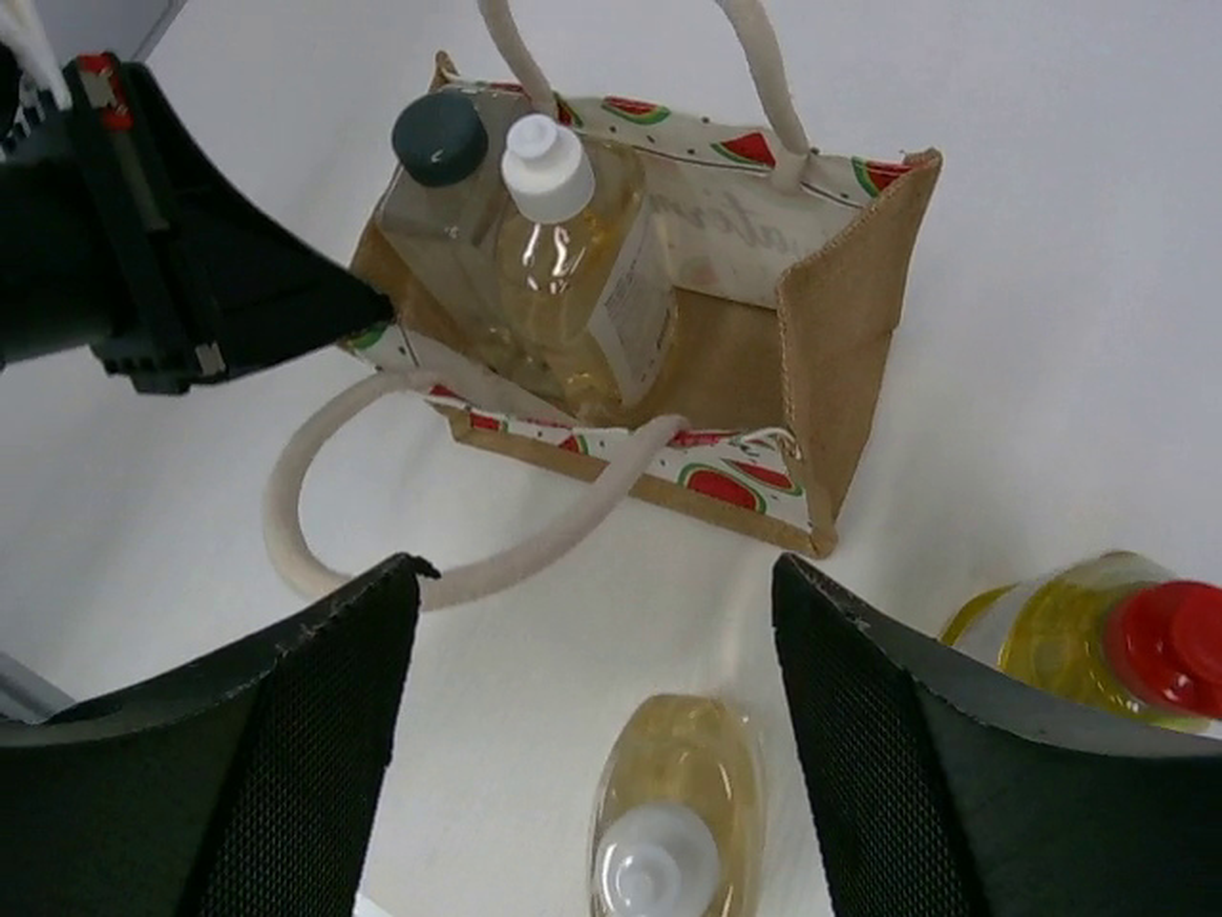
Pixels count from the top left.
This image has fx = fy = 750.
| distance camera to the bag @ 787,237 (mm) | 332 |
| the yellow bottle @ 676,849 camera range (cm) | 18.7 |
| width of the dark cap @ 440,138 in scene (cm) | 3.4 |
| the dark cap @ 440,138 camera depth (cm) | 28.0 |
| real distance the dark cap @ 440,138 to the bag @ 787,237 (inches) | 6.0 |
